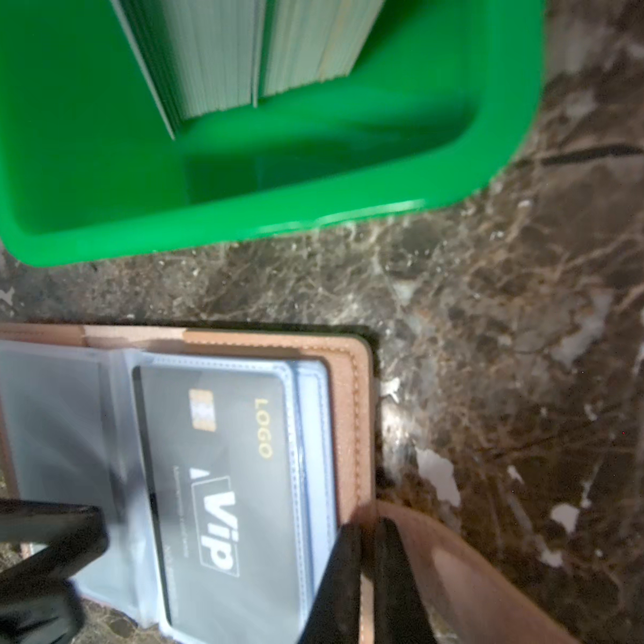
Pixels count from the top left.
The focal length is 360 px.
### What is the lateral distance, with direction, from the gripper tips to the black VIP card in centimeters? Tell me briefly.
Roughly 4.1 centimeters to the left.

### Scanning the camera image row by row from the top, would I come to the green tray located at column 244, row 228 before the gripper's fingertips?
Yes.

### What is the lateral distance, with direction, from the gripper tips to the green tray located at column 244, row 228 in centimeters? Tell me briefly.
Roughly 1.6 centimeters to the left.

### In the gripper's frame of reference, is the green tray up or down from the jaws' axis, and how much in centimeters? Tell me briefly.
Target offset 7.7 centimeters up.

